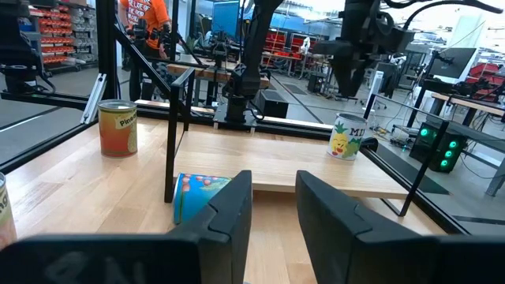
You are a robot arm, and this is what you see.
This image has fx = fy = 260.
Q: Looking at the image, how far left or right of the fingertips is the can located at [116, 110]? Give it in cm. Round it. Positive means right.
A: -26
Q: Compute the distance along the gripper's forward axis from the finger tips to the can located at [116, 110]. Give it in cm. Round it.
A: 35
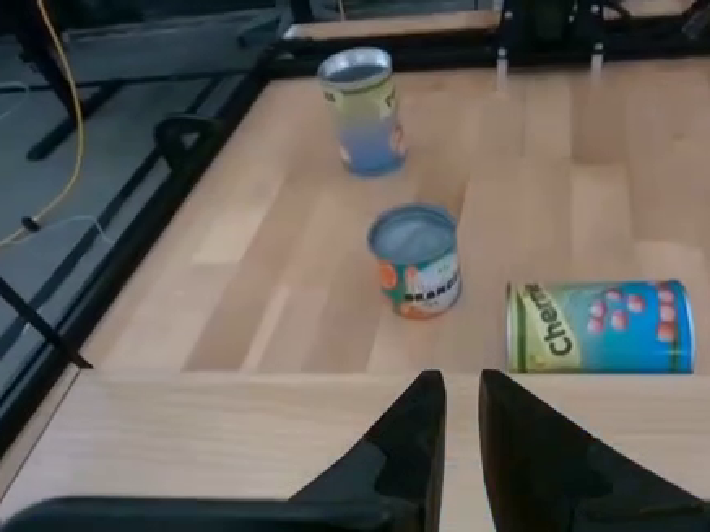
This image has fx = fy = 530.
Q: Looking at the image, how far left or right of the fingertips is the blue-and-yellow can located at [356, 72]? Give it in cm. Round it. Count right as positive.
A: -6
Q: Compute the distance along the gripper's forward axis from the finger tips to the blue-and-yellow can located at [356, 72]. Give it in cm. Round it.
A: 41
